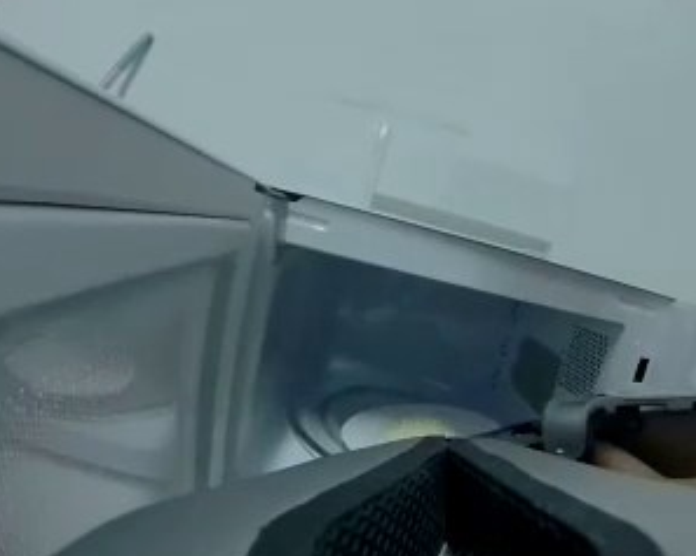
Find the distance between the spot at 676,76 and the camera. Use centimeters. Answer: Around 48.0 centimeters.
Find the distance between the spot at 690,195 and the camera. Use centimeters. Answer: Around 49.7 centimeters.
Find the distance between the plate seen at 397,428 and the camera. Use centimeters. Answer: Around 35.2 centimeters.
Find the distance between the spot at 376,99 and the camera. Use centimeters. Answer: Around 57.0 centimeters.
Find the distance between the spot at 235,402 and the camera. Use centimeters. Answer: Around 25.6 centimeters.
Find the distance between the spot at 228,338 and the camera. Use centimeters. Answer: Around 22.3 centimeters.
